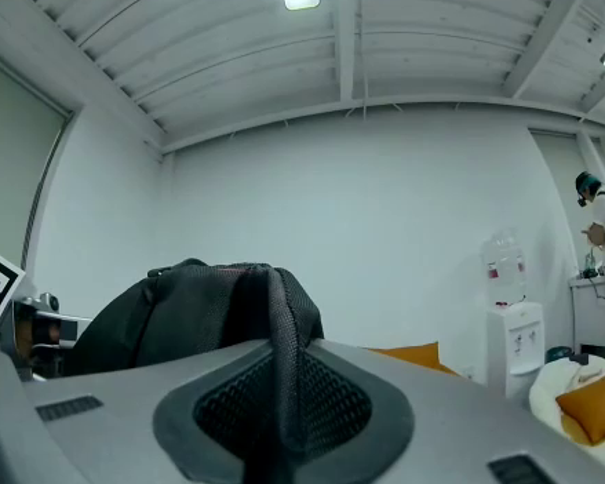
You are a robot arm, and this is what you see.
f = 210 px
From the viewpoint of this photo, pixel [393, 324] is 126 centimetres away.
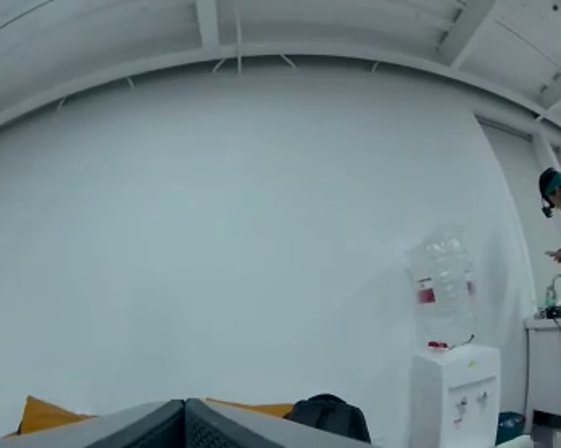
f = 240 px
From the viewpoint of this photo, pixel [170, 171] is 114 centimetres away.
